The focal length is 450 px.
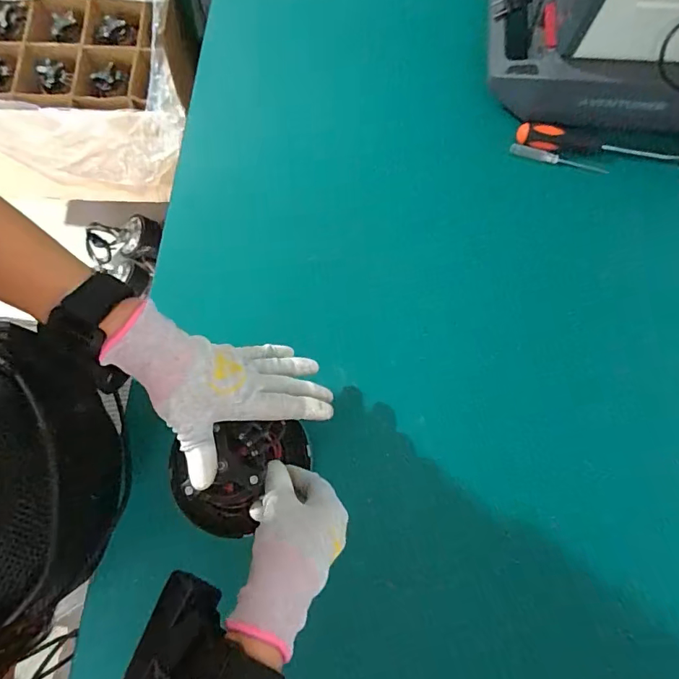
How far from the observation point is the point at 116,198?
106.1 centimetres

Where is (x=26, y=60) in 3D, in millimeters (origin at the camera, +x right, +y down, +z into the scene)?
(-712, -635, 1013)

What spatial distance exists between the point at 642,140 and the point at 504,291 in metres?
0.225

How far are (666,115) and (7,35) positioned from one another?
134.7 centimetres

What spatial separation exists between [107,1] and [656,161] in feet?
3.829

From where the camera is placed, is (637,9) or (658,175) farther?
(658,175)

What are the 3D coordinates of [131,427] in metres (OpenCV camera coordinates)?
(-0.209, 0.089, 0.447)

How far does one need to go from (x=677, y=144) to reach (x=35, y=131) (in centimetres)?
114.4

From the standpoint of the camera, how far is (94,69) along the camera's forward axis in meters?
1.008

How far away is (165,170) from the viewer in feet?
3.365

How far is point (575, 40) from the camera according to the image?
1.421ft

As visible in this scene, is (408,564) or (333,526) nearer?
(333,526)

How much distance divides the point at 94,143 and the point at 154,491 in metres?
0.861

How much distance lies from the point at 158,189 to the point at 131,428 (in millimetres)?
785

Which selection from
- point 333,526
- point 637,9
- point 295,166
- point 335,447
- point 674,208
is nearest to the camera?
point 333,526

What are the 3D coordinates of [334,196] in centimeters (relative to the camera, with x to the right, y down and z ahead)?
(-0.9, -26.2, 81.5)

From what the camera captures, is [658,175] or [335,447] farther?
[335,447]

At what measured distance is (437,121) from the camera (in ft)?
1.940

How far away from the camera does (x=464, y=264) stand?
2.133 feet

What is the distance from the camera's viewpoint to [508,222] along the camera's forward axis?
1.940ft

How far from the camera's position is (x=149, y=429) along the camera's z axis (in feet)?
1.484

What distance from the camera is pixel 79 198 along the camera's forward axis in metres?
1.061

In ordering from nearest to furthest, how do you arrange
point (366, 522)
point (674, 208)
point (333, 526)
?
point (333, 526) < point (674, 208) < point (366, 522)
